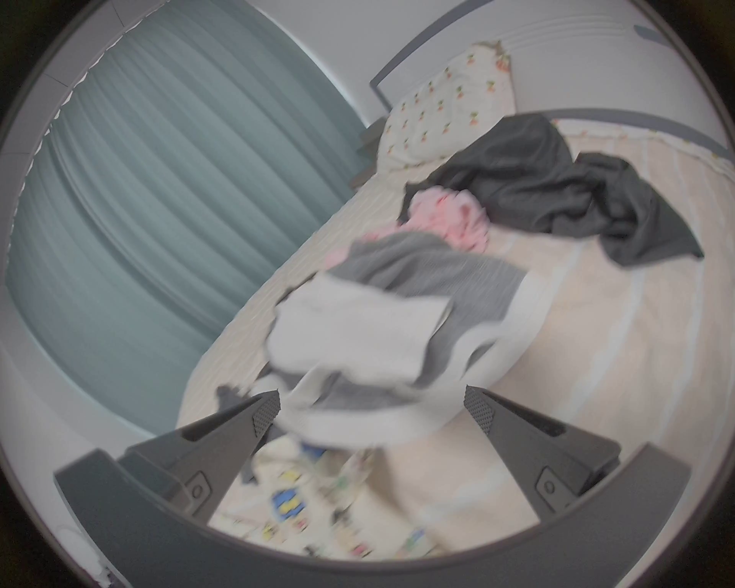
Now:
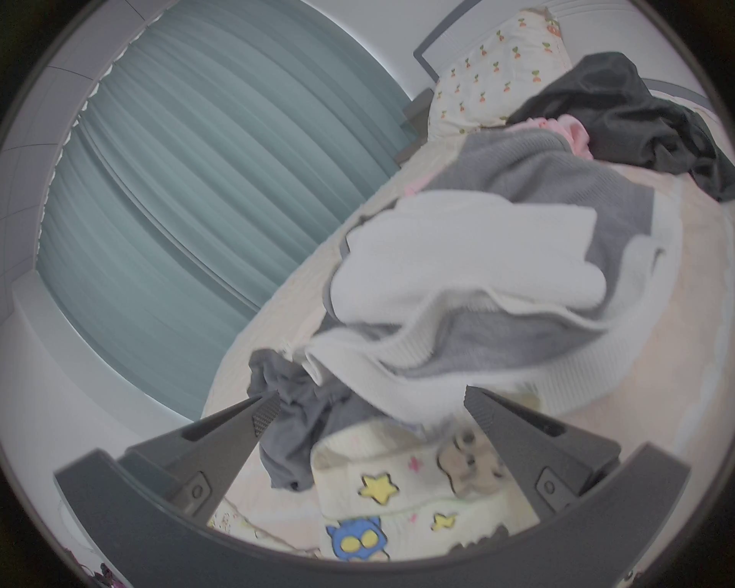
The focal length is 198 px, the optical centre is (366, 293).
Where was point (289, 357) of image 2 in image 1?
[241, 394]
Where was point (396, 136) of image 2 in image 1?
[352, 161]
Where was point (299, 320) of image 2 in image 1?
[255, 351]
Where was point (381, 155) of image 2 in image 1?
[337, 180]
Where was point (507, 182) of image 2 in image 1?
[381, 277]
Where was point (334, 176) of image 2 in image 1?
[290, 201]
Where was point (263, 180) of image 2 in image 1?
[222, 205]
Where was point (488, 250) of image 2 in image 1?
[347, 341]
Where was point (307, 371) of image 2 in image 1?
hidden
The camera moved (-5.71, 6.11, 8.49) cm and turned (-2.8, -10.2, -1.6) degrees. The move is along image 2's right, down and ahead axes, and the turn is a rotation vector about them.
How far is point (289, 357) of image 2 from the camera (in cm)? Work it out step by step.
In image 1: (241, 394)
Lens distortion: too large to triangulate
Depth ≈ 18.3 cm
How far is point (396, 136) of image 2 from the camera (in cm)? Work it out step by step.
In image 1: (352, 161)
Lens distortion: too large to triangulate
Depth ≈ 110.7 cm
